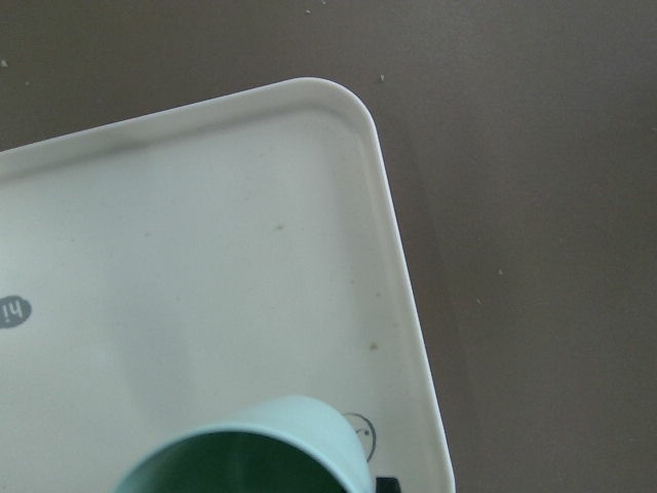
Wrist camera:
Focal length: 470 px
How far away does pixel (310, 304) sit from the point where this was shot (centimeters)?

roughly 22.6 cm

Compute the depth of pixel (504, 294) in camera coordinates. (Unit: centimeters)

roughly 21.6 cm

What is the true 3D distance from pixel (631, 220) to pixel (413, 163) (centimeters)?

roughly 10.1 cm

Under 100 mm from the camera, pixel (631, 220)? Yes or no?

no

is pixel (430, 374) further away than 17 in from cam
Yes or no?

no

